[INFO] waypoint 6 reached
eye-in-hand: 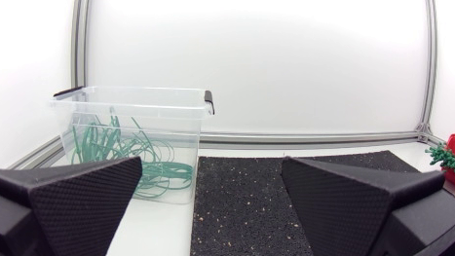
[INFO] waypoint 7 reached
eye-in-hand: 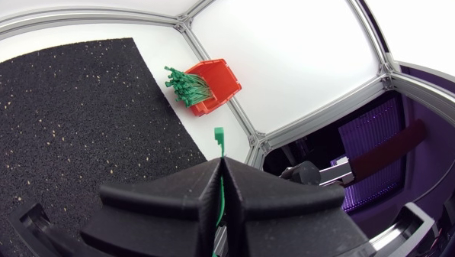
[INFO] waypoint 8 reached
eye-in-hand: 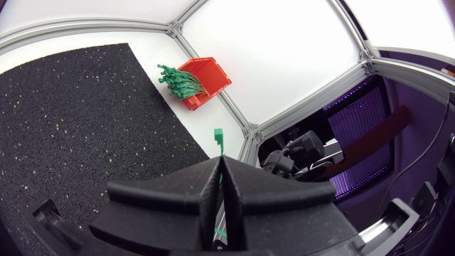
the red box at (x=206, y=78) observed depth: 68 cm
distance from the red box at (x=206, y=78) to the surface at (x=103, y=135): 49 cm
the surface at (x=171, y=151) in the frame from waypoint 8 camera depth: 39 cm
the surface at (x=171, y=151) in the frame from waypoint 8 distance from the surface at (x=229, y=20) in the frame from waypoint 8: 64 cm
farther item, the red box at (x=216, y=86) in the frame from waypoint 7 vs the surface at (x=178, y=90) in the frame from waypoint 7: the red box at (x=216, y=86) in the frame from waypoint 7
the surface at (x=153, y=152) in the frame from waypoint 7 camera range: 36 cm
